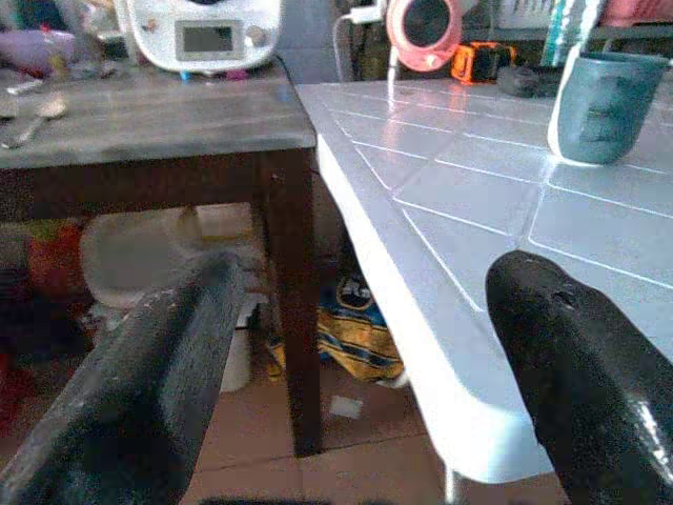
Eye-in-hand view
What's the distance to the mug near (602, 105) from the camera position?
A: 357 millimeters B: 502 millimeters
A
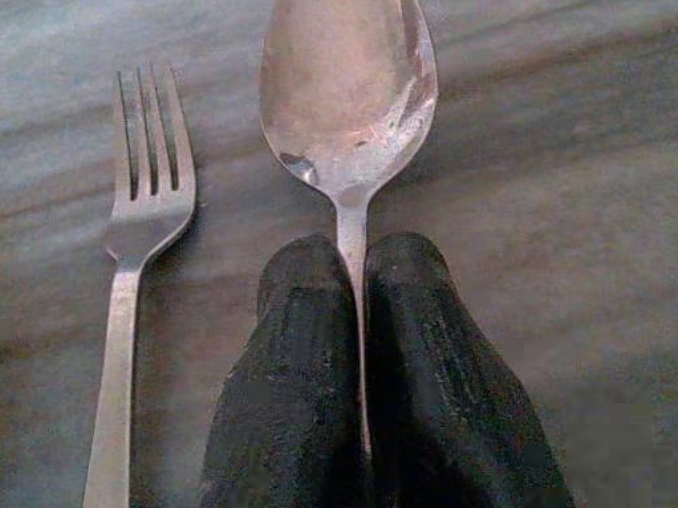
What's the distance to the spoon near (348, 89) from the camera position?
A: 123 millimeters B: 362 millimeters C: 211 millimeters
A
